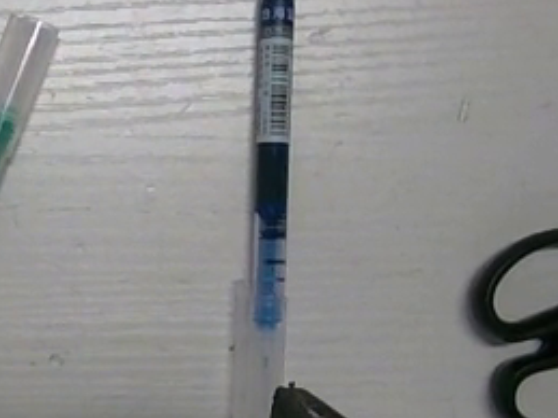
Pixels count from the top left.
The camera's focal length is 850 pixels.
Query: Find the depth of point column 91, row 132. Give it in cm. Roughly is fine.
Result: Its depth is about 25 centimetres.
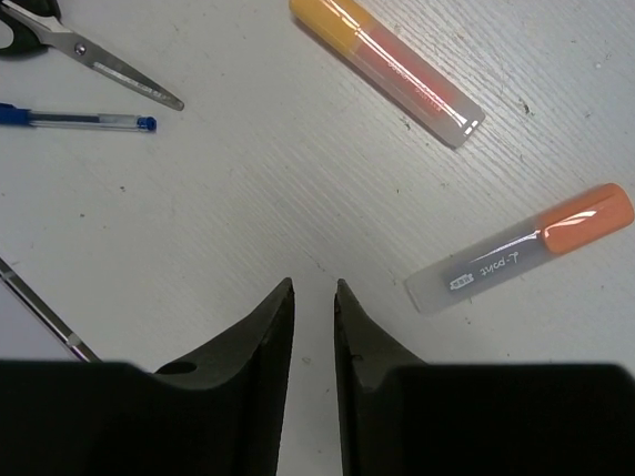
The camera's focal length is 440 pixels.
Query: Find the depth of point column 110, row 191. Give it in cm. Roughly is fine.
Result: Its depth is about 28 centimetres.
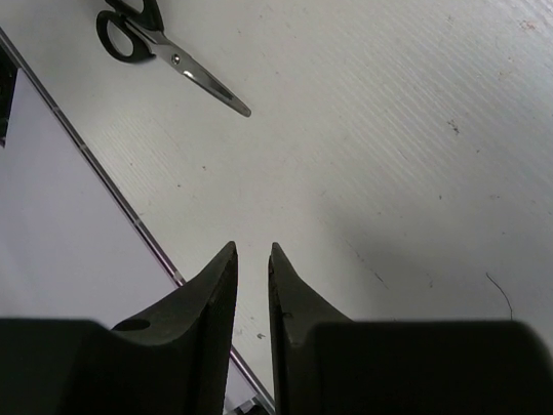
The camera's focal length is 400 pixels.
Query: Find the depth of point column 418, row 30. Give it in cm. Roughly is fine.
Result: Its depth is about 20 centimetres.
